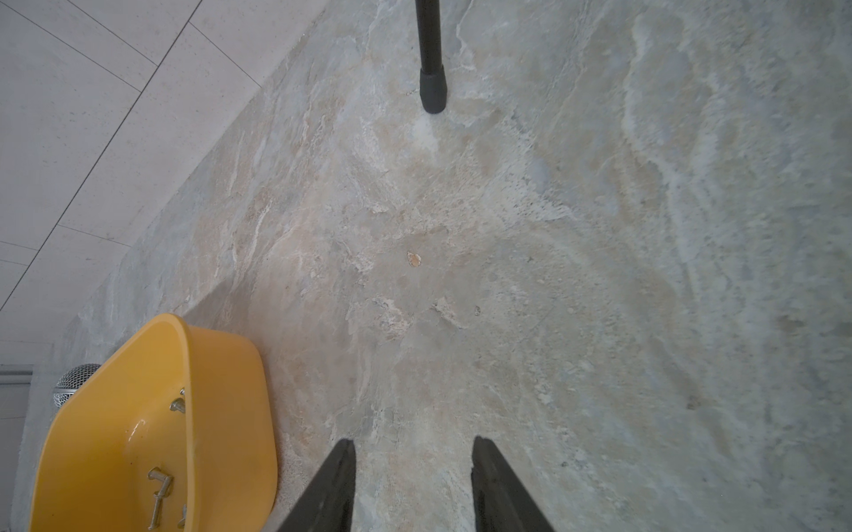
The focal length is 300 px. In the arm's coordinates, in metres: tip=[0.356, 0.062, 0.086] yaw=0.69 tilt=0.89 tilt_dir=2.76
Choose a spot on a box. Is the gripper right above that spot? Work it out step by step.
Box: at (221, 368)
Spot straight below the gripper: (487, 423)
Offset right in the image ≈ -0.167 m
Offset up in the image ≈ 0.027 m
Image right, in the arm's axes = (cos(yaw), sin(yaw)) = (cos(0.69), sin(0.69)) = (0.771, 0.637)
Image up, in the arm's axes = (-sin(yaw), cos(yaw)) = (-0.637, 0.771)
Move = offset right × image right + offset up × image up = -0.167 × (0.771, 0.637) + 0.027 × (-0.637, 0.771) = (-0.146, -0.086) m
New position = tip + move = (0.356, 0.062) + (-0.146, -0.086) = (0.210, -0.024) m
Length of the move = √((-0.146)² + (-0.086)²) = 0.169 m
Lined up (within 0.02 m)? 0.169 ≥ 0.02, so no
